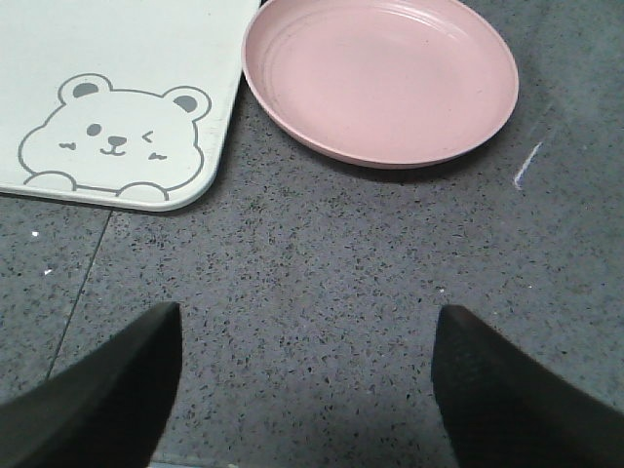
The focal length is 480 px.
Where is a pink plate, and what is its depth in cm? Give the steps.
Location: (380, 83)
Edge pixels: (250, 84), (518, 84)
Size in the image = 518 - 250 = 268 px
Real size ~ 18.7 cm
Depth = focal length * real size / size in the image = 480 * 18.7 / 268 = 33.5 cm
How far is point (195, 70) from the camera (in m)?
0.360
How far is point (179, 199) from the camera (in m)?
0.292
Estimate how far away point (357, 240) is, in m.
0.297
